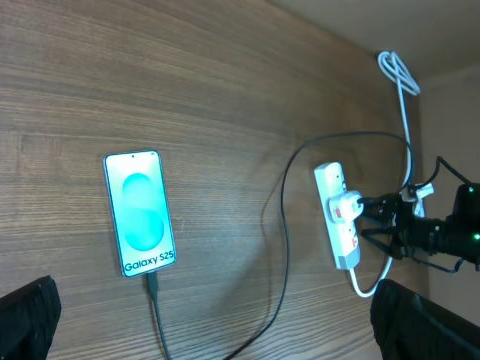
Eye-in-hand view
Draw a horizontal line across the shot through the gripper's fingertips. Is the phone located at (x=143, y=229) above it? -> yes
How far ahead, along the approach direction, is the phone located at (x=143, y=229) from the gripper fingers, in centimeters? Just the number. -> 25.1
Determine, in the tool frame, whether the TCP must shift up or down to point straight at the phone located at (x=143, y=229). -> down
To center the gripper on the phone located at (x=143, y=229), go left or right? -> left
